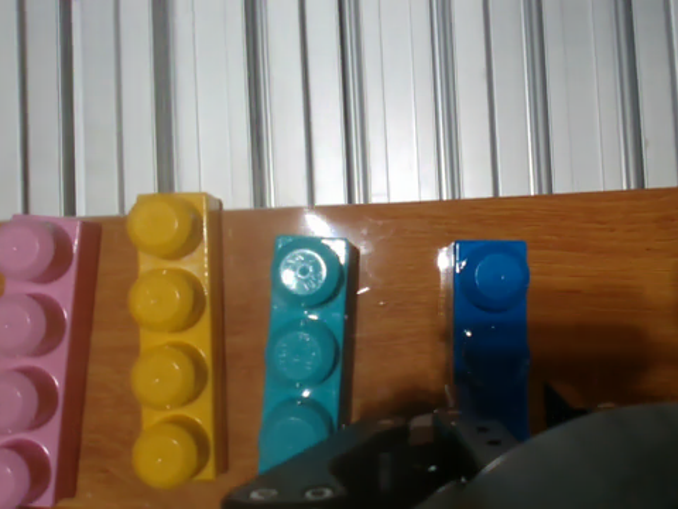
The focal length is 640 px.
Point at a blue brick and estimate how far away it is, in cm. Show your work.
Location: (492, 324)
Edge pixels: (454, 340), (527, 340)
Apparent size = 527 − 454 = 73 px
True size ≈ 3.0 cm
Distance from the camera = focal length × true size ÷ apparent size = 640 × 3.0 ÷ 73 = 26.3 cm
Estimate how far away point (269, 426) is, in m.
0.245
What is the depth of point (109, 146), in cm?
30.8
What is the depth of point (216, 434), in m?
0.283
